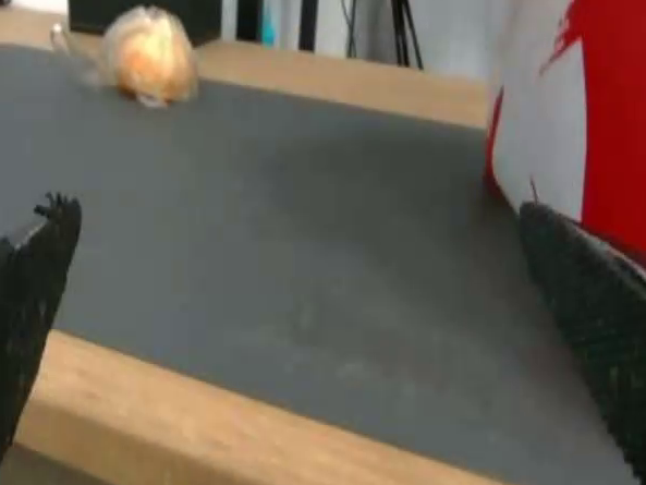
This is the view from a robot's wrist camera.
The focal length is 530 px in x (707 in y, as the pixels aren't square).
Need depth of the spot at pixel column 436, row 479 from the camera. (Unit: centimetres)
~19.5cm
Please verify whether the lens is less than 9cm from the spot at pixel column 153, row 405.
no
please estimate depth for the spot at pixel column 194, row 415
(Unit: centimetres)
~20.2cm
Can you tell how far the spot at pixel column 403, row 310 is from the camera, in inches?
~10.8in
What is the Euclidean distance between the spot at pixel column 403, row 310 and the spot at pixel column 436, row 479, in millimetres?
~88mm
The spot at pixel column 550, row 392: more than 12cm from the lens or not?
yes
